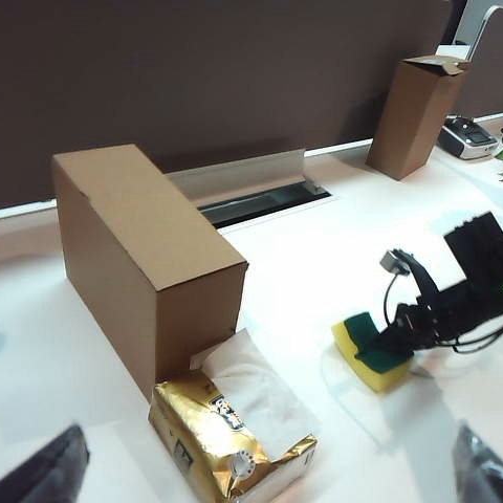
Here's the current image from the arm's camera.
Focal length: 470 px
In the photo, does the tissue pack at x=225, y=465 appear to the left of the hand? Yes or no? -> Yes.
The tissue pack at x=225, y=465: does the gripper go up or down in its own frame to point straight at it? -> Down.
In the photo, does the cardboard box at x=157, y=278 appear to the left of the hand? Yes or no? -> Yes.
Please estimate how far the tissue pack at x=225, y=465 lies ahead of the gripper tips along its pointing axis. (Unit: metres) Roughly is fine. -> About 0.20 m.
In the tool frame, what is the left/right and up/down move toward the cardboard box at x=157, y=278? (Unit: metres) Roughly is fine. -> 0.13 m left, 0.13 m down.
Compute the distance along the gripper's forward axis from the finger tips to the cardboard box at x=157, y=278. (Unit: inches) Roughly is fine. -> About 11 in.
